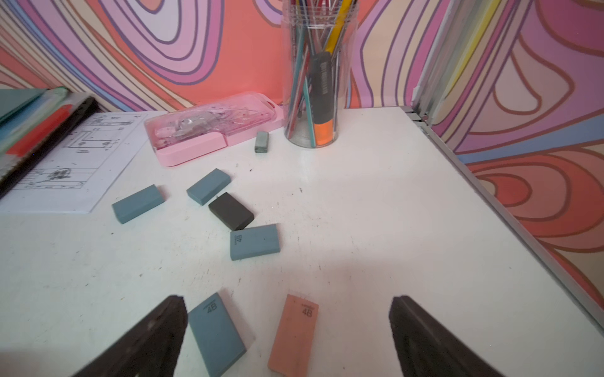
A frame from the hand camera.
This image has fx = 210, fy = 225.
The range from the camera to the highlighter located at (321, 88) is 11 in.
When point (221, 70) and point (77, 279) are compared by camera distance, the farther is point (221, 70).
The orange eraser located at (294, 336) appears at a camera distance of 6 in.
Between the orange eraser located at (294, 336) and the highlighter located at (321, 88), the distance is 10 in.
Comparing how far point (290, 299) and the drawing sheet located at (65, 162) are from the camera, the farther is the drawing sheet located at (65, 162).
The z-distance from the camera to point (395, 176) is 11 in.
